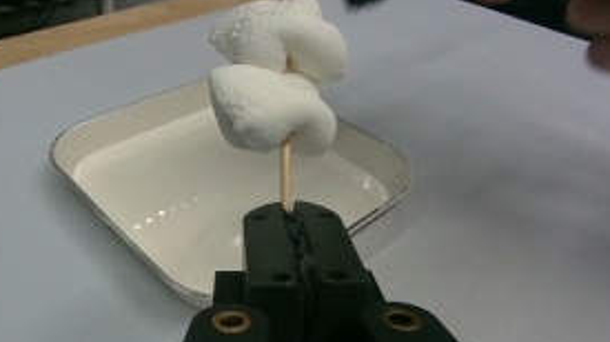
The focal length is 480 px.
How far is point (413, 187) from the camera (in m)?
0.272
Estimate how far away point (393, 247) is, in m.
0.237
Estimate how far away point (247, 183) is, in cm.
26.5
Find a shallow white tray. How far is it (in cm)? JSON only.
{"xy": [167, 183], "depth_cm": 26.2}
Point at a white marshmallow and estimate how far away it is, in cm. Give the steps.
Position in the image: (269, 107)
Opposite edges: (269, 149), (275, 71)
Span in pixels = sqrt((275 - 269)**2 + (149 - 71)**2) = 78 px
Real span ~ 2.1 cm
Depth = focal length * real span / span in pixels = 480 * 2.1 / 78 = 12.9 cm
